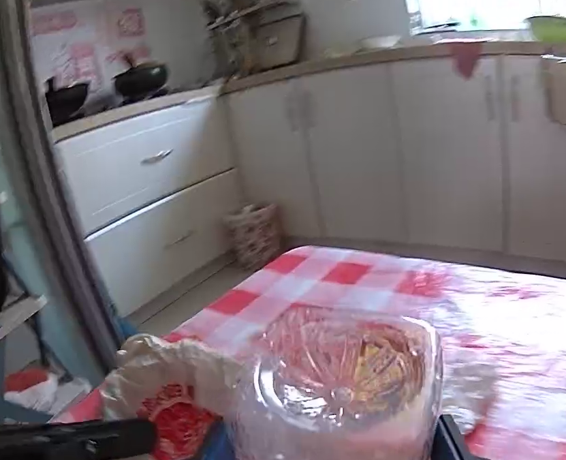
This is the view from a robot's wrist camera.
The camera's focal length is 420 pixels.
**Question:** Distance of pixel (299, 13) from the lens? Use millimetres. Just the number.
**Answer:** 1959

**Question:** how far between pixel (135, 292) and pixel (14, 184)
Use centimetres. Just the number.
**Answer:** 91.5

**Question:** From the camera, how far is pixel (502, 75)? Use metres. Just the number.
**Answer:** 1.090

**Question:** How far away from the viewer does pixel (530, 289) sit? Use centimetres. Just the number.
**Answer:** 42.4

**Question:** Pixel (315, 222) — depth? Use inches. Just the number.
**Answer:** 67.9

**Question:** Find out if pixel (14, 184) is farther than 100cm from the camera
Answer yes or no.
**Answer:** No.

